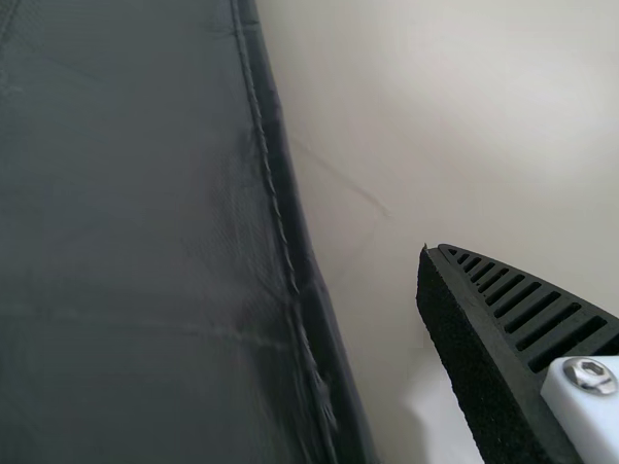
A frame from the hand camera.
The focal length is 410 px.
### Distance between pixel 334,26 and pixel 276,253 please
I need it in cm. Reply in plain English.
Measured in 3D, the distance from pixel 334,26 to pixel 276,253 is 11.2 centimeters.

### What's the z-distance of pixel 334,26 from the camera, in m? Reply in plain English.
In camera coordinates, pixel 334,26 has a depth of 0.187 meters.

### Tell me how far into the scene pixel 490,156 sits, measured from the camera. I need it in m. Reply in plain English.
In this image, the depth of pixel 490,156 is roughly 0.140 meters.

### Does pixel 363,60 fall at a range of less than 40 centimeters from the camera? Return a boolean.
True

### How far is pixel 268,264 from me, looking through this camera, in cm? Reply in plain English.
Pixel 268,264 appears at a camera distance of 15.0 centimeters.

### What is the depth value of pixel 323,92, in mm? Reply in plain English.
Pixel 323,92 lies at roughly 180 millimeters from the camera.

